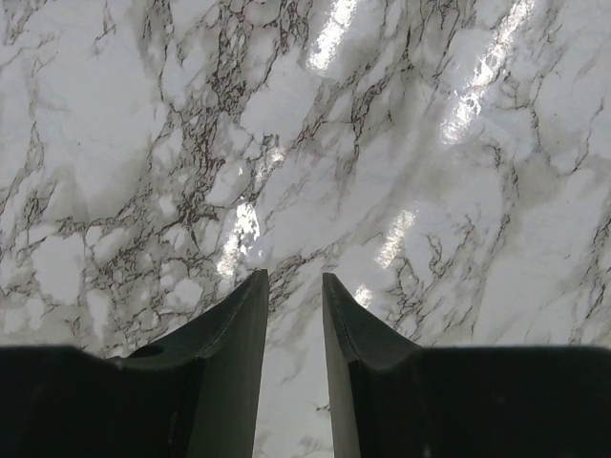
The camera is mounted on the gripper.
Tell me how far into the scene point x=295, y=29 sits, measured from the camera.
Roughly 24.7 cm.
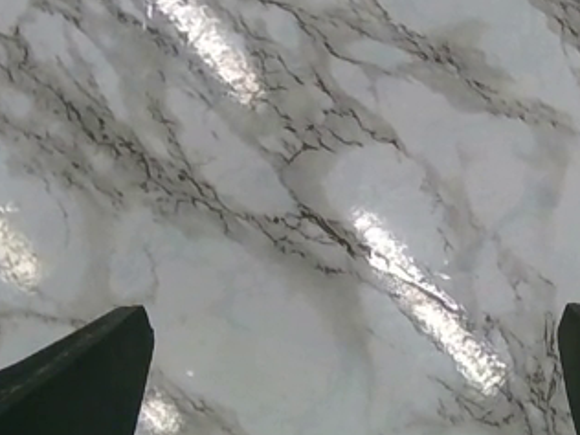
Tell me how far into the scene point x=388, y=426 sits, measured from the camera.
Roughly 32.5 cm.
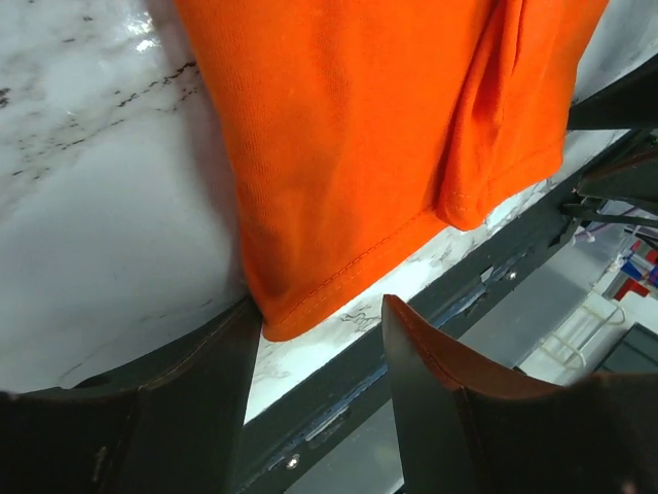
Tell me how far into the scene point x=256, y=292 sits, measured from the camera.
Roughly 13.5 cm.
